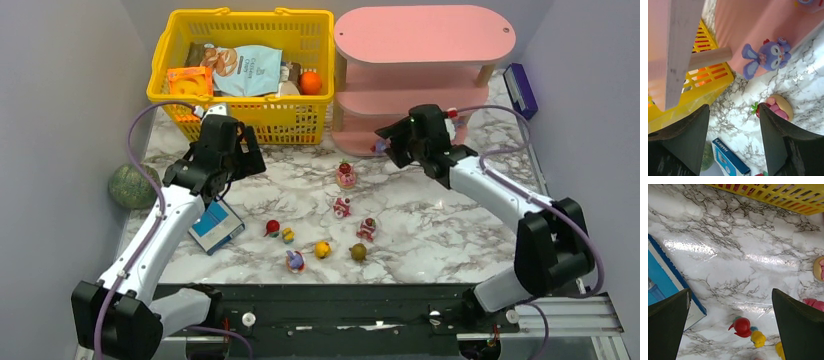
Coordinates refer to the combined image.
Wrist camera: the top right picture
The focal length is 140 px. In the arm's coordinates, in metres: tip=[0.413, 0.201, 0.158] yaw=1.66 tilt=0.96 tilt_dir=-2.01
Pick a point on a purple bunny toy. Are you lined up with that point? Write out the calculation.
Purple bunny toy: at (768, 56)
Spot straight below the gripper: (804, 76)
Gap right in the image ≈ -0.009 m
Gap up in the image ≈ 0.042 m
Image right, in the arm's axes = (cos(yaw), sin(yaw)) = (cos(1.66), sin(1.66)) = (-0.089, 0.996)
Image up, in the arm's axes = (-sin(yaw), cos(yaw)) = (-0.996, -0.089)
Move = gap right * image right + gap up * image up = -0.009 * (-0.089, 0.996) + 0.042 * (-0.996, -0.089) = (-0.041, -0.013) m
New position = tip + move = (0.413, 0.201) + (-0.041, -0.013) = (0.372, 0.188) m
Length of the move = sqrt((-0.041)^2 + (-0.013)^2) = 0.043 m
Lined up (within 0.02 m)? 0.043 >= 0.02, so no
